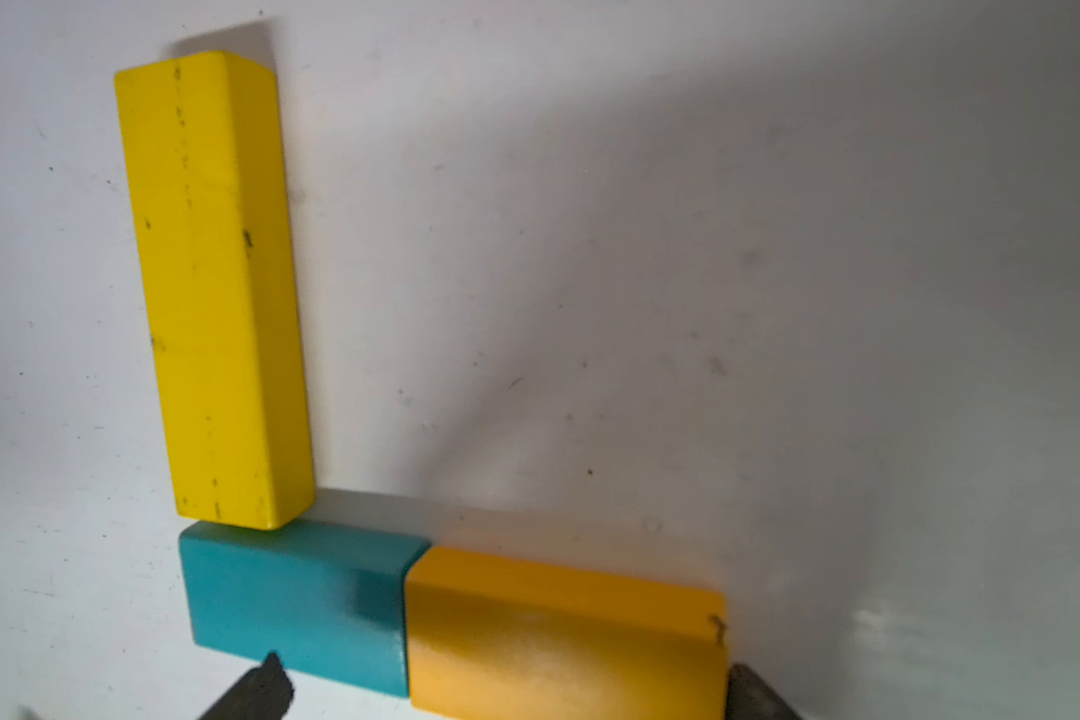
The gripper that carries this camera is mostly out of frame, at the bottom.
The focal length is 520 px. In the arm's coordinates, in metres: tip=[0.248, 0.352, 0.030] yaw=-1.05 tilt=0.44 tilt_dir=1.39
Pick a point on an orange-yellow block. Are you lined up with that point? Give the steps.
Orange-yellow block: pixel (566, 660)
Where the gripper would land: (501, 672)
Error right in the image ≈ 0.012 m
Error up in the image ≈ 0.005 m
Image right, in the arm's axes = (cos(yaw), sin(yaw)) = (cos(-1.05), sin(-1.05)) = (0.498, -0.867)
Image up, in the arm's axes = (-sin(yaw), cos(yaw)) = (0.867, 0.498)
Move = error right × image right + error up × image up = 0.012 × (0.498, -0.867) + 0.005 × (0.867, 0.498) = (0.010, -0.008) m
New position = tip + move = (0.248, 0.352) + (0.010, -0.008) = (0.258, 0.344) m
Length of the move = √(0.010² + (-0.008)²) = 0.013 m
Lined up (within 0.02 m)? 0.013 < 0.02, so yes
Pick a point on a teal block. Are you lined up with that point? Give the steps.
Teal block: pixel (302, 604)
Where the gripper would land: (501, 672)
Error right in the image ≈ -0.046 m
Error up in the image ≈ 0.004 m
Image right, in the arm's axes = (cos(yaw), sin(yaw)) = (cos(-1.05), sin(-1.05)) = (0.498, -0.867)
Image up, in the arm's axes = (-sin(yaw), cos(yaw)) = (0.867, 0.498)
Move = error right × image right + error up × image up = -0.046 × (0.498, -0.867) + 0.004 × (0.867, 0.498) = (-0.019, 0.042) m
New position = tip + move = (0.248, 0.352) + (-0.019, 0.042) = (0.229, 0.394) m
Length of the move = √((-0.019)² + 0.042²) = 0.046 m
Lined up (within 0.02 m)? 0.046 ≥ 0.02, so no
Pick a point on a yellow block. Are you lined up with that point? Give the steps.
Yellow block: pixel (218, 290)
Where the gripper would land: (501, 672)
Error right in the image ≈ -0.059 m
Error up in the image ≈ 0.067 m
Image right, in the arm's axes = (cos(yaw), sin(yaw)) = (cos(-1.05), sin(-1.05)) = (0.498, -0.867)
Image up, in the arm's axes = (-sin(yaw), cos(yaw)) = (0.867, 0.498)
Move = error right × image right + error up × image up = -0.059 × (0.498, -0.867) + 0.067 × (0.867, 0.498) = (0.029, 0.085) m
New position = tip + move = (0.248, 0.352) + (0.029, 0.085) = (0.277, 0.437) m
Length of the move = √(0.029² + 0.085²) = 0.090 m
Lined up (within 0.02 m)? 0.090 ≥ 0.02, so no
